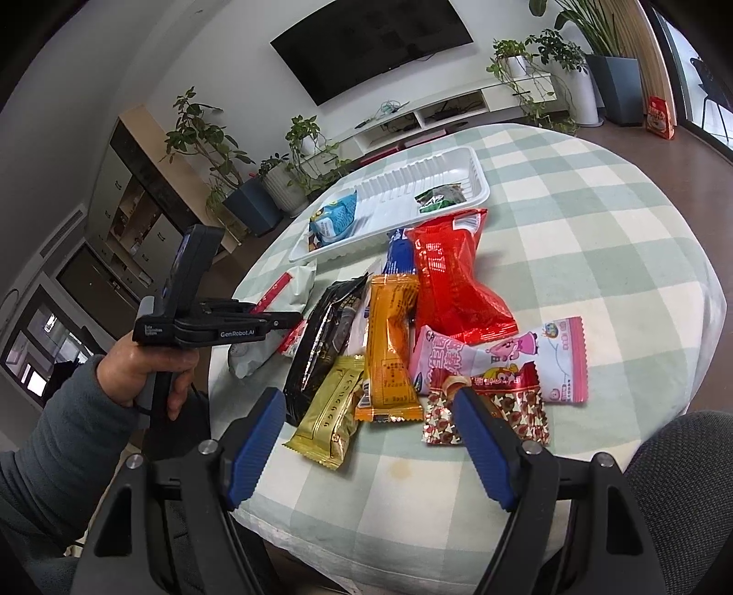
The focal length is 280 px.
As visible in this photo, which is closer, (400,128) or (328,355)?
(328,355)

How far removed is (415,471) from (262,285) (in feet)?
1.28

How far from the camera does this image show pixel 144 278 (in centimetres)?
358.7

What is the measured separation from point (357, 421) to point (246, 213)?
103.17 inches

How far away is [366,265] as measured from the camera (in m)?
0.32

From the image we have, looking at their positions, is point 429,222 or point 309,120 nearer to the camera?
point 429,222

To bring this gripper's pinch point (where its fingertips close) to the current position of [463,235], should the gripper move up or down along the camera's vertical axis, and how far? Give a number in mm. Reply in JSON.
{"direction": "up", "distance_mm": 96}

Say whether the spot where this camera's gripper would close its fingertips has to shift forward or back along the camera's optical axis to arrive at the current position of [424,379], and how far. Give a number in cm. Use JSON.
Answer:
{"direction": "forward", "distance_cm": 4.5}

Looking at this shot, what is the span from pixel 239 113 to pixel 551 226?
2714mm

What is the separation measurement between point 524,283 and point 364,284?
5.33 inches

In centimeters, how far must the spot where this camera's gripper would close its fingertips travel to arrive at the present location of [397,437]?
5.8

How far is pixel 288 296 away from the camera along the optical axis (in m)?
0.30

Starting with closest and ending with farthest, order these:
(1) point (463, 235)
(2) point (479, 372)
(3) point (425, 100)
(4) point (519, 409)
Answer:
(4) point (519, 409) → (2) point (479, 372) → (1) point (463, 235) → (3) point (425, 100)

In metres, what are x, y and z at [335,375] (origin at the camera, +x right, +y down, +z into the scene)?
(-0.023, 0.041, 0.198)

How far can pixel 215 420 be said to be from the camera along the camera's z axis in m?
0.27

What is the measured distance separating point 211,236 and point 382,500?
9.21 inches

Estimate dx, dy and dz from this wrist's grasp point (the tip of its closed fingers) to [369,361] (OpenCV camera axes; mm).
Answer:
(0, -8, 51)

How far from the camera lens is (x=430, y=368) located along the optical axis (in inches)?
6.74

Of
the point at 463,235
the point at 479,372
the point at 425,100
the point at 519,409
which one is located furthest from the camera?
the point at 425,100

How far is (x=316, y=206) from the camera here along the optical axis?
1.879 ft

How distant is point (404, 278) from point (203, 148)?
283.2 cm

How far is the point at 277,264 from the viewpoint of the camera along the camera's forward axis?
0.47 meters

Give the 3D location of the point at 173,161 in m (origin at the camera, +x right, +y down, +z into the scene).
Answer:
(-2.102, -1.688, 2.144)

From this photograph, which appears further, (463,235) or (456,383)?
(463,235)

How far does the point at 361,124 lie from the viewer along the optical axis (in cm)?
182.5

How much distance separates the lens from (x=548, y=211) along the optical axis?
225 mm

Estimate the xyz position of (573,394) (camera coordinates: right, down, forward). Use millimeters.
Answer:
(113, 42, 120)
